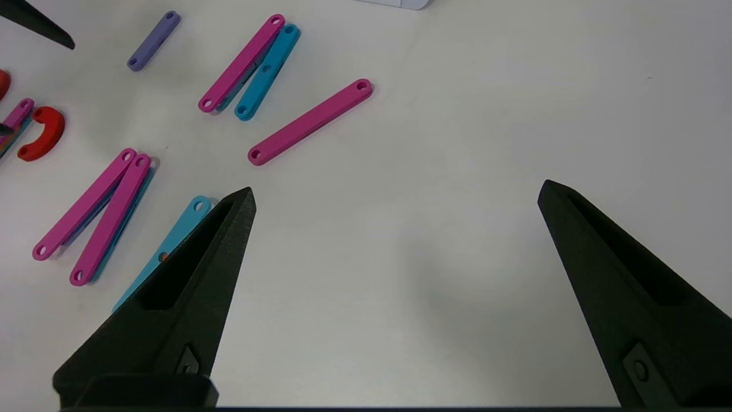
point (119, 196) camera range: 34.0 cm
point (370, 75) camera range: 34.6 cm
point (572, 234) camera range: 10.1 cm
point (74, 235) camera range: 35.0 cm
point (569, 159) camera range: 27.5 cm
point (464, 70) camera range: 32.5 cm
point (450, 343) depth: 24.3 cm
